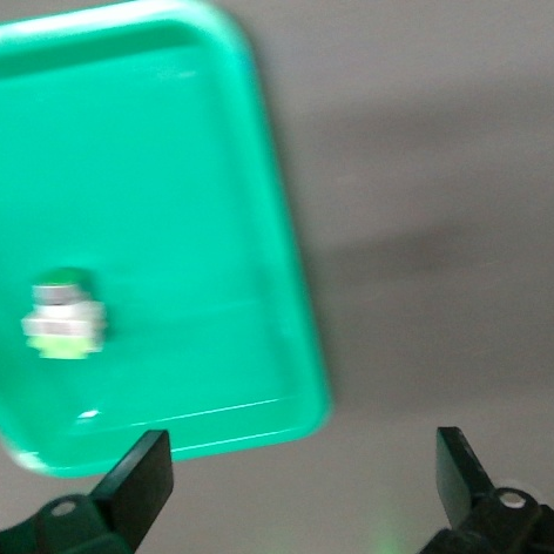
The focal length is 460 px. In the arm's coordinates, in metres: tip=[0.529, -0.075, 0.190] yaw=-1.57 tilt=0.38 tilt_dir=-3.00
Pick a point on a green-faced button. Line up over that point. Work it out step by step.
Green-faced button: pixel (65, 319)
Where the gripper would land: (304, 253)
Error right in the picture ≈ -0.172 m
Error up in the picture ≈ -0.033 m
Picture right, in the arm's axes = (cos(yaw), sin(yaw)) = (cos(-1.57), sin(-1.57)) = (0.001, -1.000)
Picture up, in the arm's axes = (-sin(yaw), cos(yaw)) = (1.000, 0.001)
Move = error right × picture right + error up × picture up = -0.172 × (0.001, -1.000) + (-0.033) × (1.000, 0.001) = (-0.033, 0.172) m
New position = tip + move = (0.529, -0.075) + (-0.033, 0.172) = (0.496, 0.097) m
Length of the move = √((-0.033)² + 0.172²) = 0.175 m
Lined up already (within 0.02 m)? 0.175 ≥ 0.02, so no
